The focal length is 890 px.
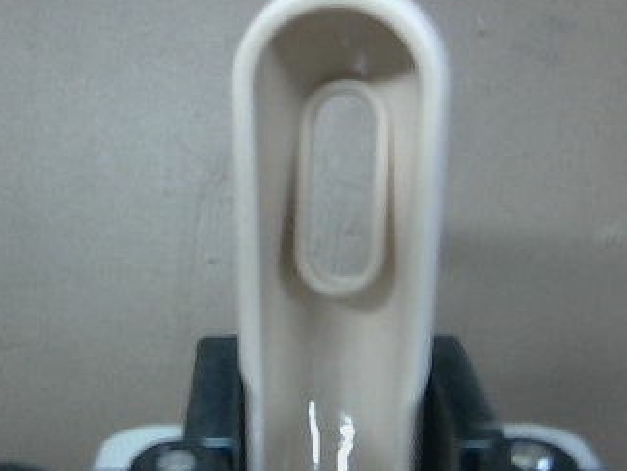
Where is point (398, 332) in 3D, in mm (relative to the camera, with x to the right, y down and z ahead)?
(14, 16, 145)

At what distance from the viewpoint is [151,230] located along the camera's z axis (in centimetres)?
25.5

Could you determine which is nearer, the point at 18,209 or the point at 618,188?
the point at 618,188

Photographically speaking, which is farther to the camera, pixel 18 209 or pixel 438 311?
pixel 18 209

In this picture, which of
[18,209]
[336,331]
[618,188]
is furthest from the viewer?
[18,209]

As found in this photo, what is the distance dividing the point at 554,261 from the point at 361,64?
11.3 cm

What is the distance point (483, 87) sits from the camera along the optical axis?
24.6cm

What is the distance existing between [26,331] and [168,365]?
0.044 meters

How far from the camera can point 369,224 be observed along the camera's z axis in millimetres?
250

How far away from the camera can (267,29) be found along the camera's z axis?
0.127m

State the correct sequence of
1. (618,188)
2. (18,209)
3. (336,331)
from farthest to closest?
1. (18,209)
2. (618,188)
3. (336,331)

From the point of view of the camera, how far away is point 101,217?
25.8 centimetres

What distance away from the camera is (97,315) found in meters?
0.255

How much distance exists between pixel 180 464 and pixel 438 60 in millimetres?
70

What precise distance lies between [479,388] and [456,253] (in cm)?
10.9

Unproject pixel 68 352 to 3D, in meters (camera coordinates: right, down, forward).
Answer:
(-0.070, 0.034, 0.255)

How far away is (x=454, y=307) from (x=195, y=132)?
0.088 metres

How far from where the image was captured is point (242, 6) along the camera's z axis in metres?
0.259

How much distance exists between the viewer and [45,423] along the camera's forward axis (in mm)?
253

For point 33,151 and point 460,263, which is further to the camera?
point 33,151

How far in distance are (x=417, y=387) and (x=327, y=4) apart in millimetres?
59

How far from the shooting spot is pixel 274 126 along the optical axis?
14.0cm

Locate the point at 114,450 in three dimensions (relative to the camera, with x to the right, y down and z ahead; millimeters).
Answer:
(-26, 28, 119)
